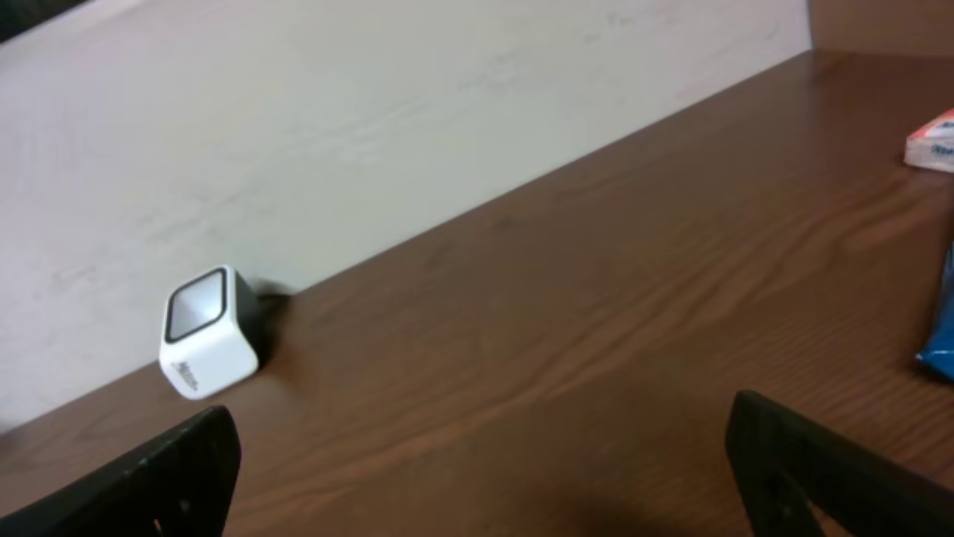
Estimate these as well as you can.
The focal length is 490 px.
Moving forward 50 cm along where it's aimed, does the hand stay short of the small white packet at (x=930, y=145)? Write 1 for yes and 0 for no.
0

how to center the jaws on the small white packet at (x=930, y=145)? left or right, up or down, how much
Answer in cm. Count right and up as positive.
+32.5, +0.8

